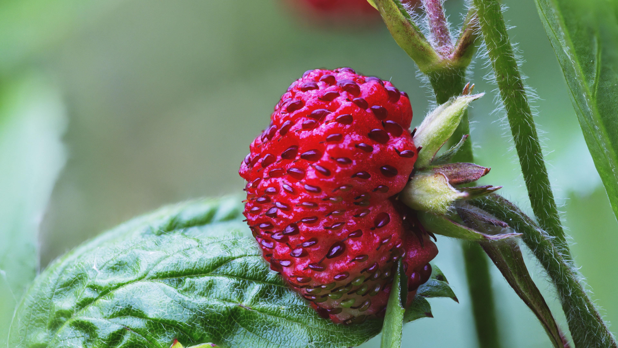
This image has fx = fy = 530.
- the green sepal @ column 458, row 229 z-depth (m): 0.03
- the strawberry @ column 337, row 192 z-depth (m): 0.03
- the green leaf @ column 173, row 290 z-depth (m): 0.04
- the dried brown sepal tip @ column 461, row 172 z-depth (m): 0.03
